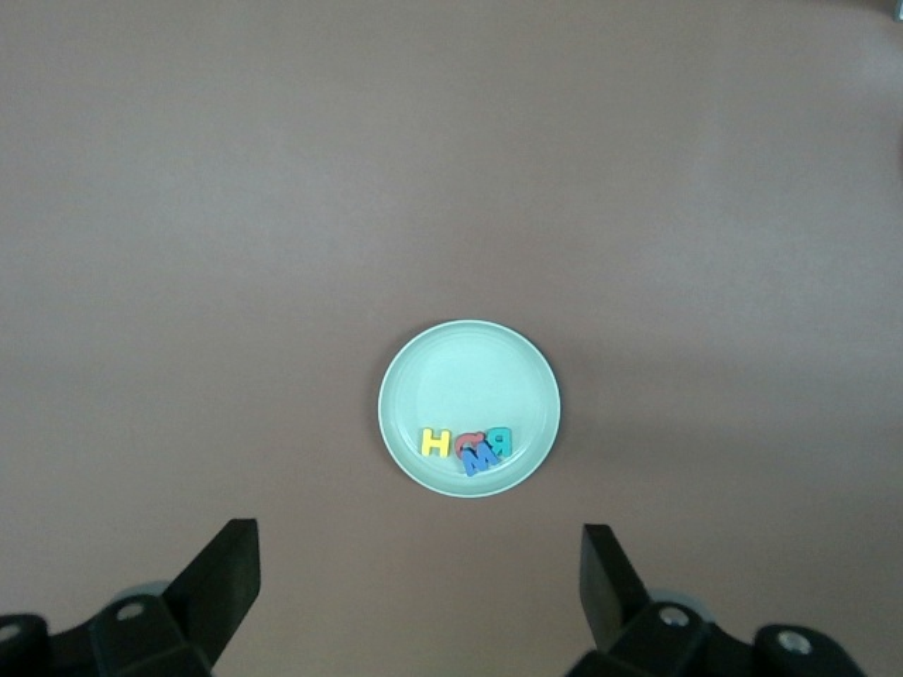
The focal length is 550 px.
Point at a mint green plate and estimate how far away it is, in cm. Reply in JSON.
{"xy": [466, 377], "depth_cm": 61.8}
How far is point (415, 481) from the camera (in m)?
0.637
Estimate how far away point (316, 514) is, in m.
0.638
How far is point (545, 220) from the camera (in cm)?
60.4
